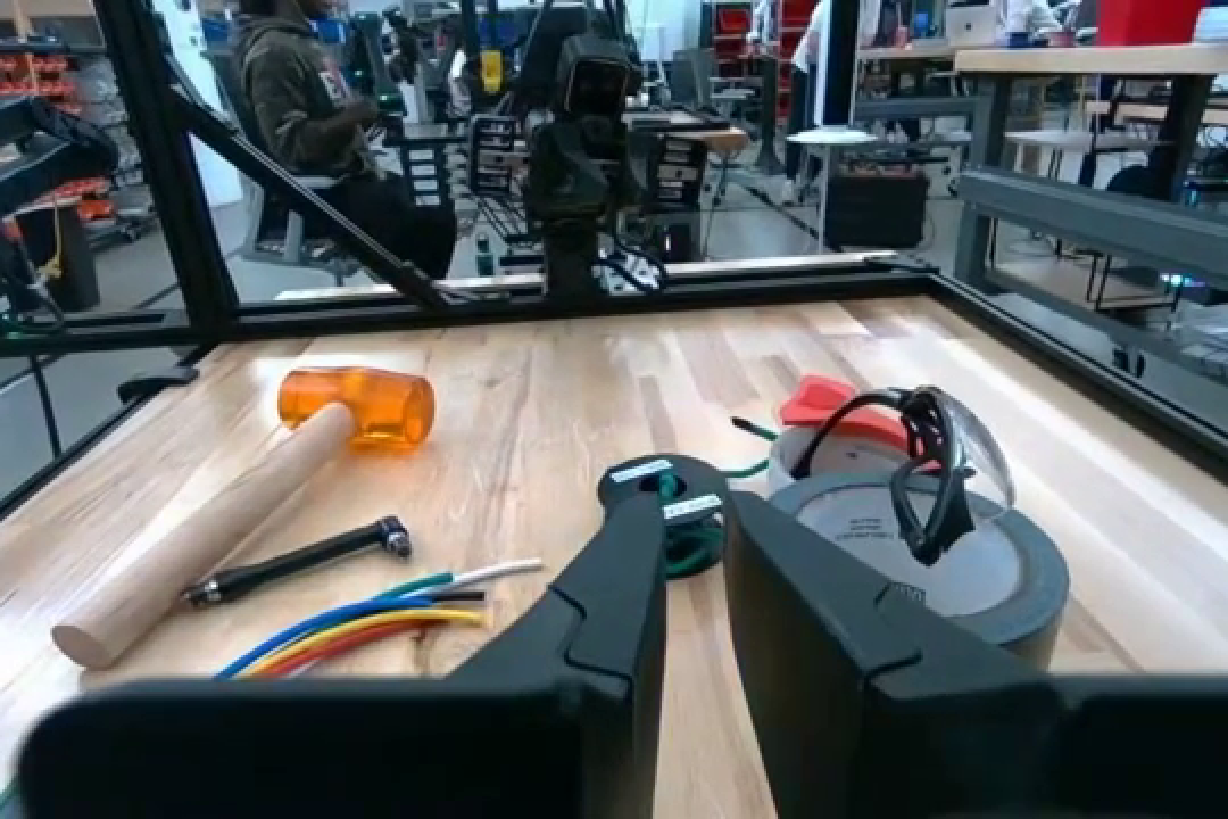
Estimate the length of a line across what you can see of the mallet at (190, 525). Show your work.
Real size: about 22.8 cm
Opposite edges: (71, 612), (400, 375)
Apparent size = sqrt((400 - 71)^2 + (612 - 375)^2) = 405 px
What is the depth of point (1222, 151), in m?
2.737
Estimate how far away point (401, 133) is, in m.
2.249
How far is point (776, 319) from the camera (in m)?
0.710
